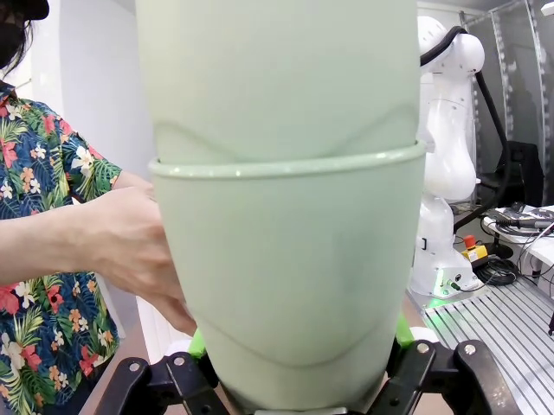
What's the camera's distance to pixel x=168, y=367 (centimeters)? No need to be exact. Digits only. 10
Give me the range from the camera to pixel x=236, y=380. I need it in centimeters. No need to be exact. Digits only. 9
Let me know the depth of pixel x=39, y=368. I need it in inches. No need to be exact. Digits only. 15
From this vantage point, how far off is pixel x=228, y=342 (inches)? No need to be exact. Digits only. 3
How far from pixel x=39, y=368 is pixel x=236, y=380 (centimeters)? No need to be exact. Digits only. 55
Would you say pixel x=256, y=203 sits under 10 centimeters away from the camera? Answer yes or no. yes
